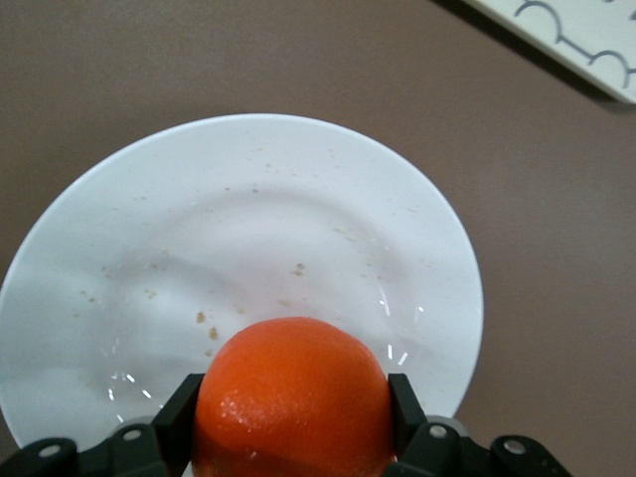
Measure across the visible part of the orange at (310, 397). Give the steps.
Real size ≈ 6.6 cm
Edge pixels: (198, 397), (389, 397)
Size in the image = 389 - 198 = 191 px
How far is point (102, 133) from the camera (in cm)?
17.2
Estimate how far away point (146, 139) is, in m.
0.150
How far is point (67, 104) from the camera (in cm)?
16.6
